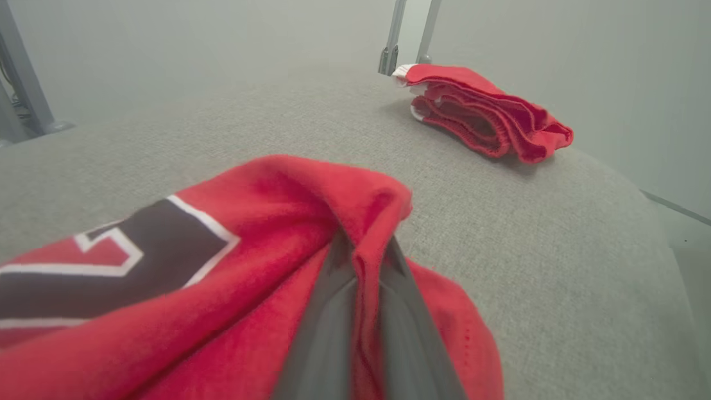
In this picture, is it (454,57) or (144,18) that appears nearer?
(144,18)

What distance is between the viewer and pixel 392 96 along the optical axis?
15.12 inches

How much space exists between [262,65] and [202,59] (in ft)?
0.479

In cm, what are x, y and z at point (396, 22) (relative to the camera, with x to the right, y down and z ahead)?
(13.4, -58.8, 103.8)

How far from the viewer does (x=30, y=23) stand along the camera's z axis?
39.2cm

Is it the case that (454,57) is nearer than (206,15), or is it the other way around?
(206,15)

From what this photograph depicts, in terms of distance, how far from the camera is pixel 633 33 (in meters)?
0.729

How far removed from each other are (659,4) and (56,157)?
42.95 inches

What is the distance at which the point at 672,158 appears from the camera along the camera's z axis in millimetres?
747

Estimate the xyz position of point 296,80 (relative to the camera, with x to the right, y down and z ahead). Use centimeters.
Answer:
(-6.9, -14.0, 37.6)

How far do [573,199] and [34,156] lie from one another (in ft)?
1.345

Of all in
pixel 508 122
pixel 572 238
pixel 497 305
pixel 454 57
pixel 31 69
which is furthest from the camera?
pixel 454 57

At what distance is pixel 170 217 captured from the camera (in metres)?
0.116

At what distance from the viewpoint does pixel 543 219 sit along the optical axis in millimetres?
244

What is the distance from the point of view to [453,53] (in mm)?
973

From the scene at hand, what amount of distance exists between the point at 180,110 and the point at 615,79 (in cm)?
102.2

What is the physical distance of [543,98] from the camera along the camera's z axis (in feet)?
2.949

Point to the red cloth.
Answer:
(152,320)
